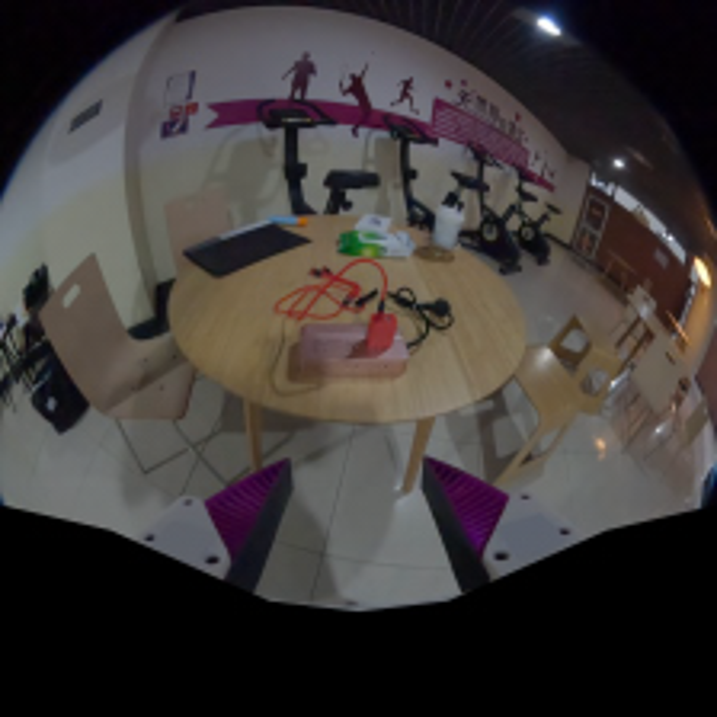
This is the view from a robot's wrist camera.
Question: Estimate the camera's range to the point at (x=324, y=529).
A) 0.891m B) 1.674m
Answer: A) 0.891m

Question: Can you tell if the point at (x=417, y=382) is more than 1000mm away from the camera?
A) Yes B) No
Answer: B) No

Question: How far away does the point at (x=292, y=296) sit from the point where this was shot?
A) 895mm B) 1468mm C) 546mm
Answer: C) 546mm

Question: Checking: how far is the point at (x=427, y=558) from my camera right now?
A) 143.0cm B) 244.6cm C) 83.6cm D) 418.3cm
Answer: C) 83.6cm

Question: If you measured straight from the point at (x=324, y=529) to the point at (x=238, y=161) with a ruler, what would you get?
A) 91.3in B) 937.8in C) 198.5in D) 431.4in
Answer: A) 91.3in

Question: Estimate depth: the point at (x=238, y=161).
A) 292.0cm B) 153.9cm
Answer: B) 153.9cm

